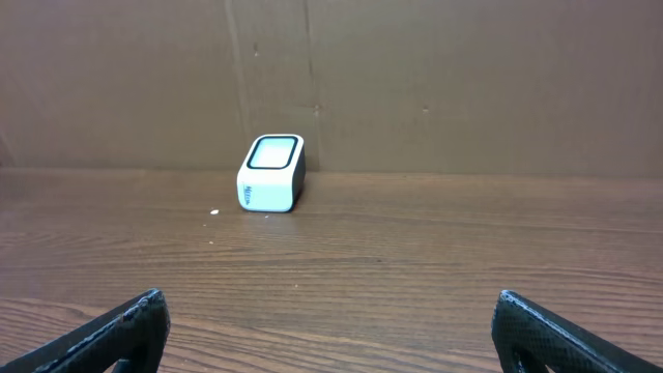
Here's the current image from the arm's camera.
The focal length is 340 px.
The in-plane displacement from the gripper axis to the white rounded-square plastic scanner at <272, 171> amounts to 9 cm left and 13 cm down.
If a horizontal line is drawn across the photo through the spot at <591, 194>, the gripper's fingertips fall below it.
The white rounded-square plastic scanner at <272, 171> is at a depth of 52 cm.
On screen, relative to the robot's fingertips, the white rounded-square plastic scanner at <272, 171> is higher.
